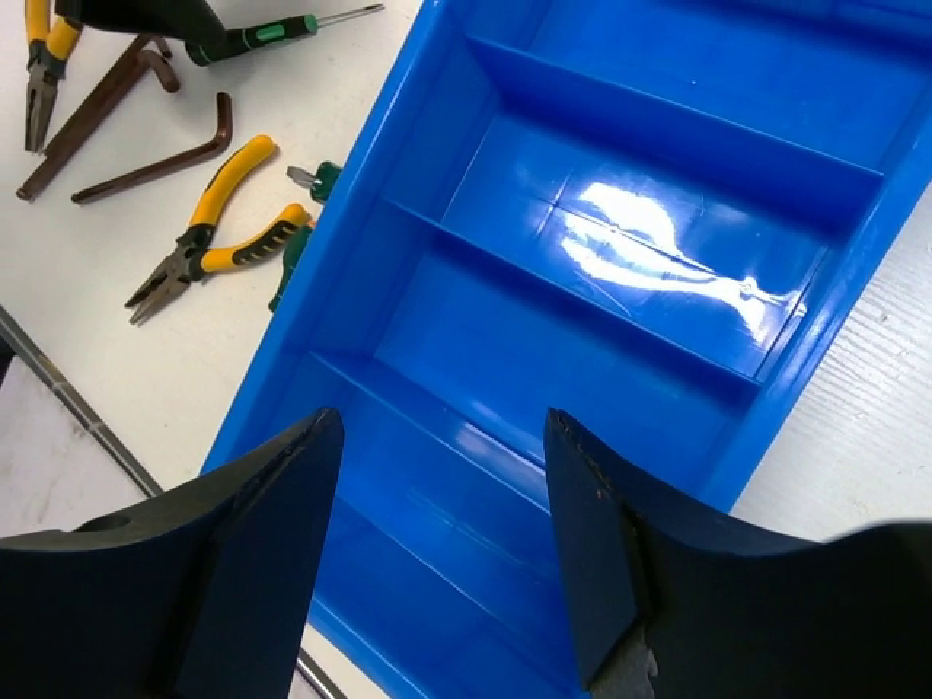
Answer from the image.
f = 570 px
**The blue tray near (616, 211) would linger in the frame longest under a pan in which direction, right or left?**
Right

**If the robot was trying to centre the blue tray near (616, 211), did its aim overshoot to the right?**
No

